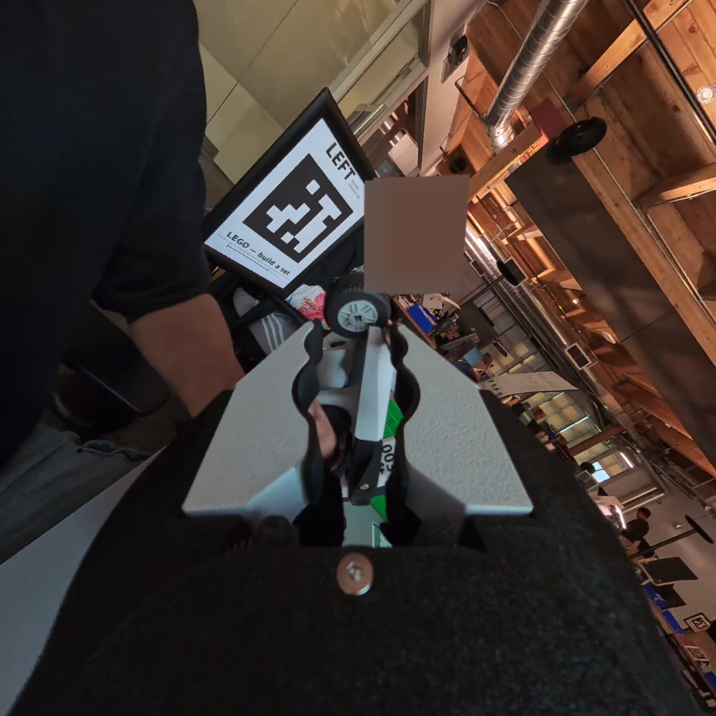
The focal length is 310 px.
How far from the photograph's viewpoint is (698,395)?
3772mm

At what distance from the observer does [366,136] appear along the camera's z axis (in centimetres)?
351.9

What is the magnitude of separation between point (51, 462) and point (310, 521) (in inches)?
14.45

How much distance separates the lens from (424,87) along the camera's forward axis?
3599 mm

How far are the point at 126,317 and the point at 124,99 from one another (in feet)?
0.795

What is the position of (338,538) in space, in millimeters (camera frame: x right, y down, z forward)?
(-16, 151, 262)

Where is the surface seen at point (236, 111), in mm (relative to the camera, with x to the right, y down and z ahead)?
(-996, -2024, 2569)

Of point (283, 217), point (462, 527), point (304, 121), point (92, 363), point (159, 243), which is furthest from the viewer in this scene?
point (283, 217)

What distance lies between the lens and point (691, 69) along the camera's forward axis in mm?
2292

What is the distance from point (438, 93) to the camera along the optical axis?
12.737 ft

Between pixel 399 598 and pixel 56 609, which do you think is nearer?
pixel 399 598

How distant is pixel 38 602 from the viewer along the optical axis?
0.215 metres

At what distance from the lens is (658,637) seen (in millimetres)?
46

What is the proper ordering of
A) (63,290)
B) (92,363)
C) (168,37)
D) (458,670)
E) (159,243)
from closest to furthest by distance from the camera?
1. (458,670)
2. (168,37)
3. (63,290)
4. (159,243)
5. (92,363)

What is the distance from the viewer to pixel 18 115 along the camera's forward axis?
0.172 m

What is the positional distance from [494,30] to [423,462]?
4.610 m

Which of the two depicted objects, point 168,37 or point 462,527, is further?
point 168,37

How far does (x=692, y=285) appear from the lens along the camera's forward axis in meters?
3.246

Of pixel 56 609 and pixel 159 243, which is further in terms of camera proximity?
pixel 159 243

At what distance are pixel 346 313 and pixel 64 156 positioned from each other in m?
0.218

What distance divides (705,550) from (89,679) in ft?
25.127

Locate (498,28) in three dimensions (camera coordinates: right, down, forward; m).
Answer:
(1.377, -3.234, 3.049)
